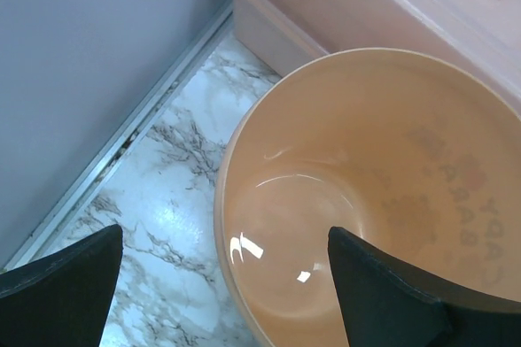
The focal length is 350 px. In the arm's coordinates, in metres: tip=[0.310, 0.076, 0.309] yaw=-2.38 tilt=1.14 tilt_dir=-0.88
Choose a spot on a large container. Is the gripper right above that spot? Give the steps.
Large container: pixel (459, 18)
Where the gripper would land: (202, 265)
Gap right in the image ≈ 0.215 m
Gap up in the image ≈ 0.207 m
Image right, in the arm's axes = (cos(yaw), sin(yaw)) = (cos(-2.38), sin(-2.38)) = (-0.724, -0.690)
Image up, in the arm's axes = (-sin(yaw), cos(yaw)) = (0.690, -0.724)
Move = gap right × image right + gap up × image up = 0.215 × (-0.724, -0.690) + 0.207 × (0.690, -0.724) = (-0.013, -0.298) m
Target = tip + move = (0.310, 0.076) + (-0.013, -0.298) = (0.297, -0.222) m
Distance to move = √((-0.013)² + (-0.298)²) = 0.298 m
Lined up (within 0.02 m)? 0.298 ≥ 0.02, so no
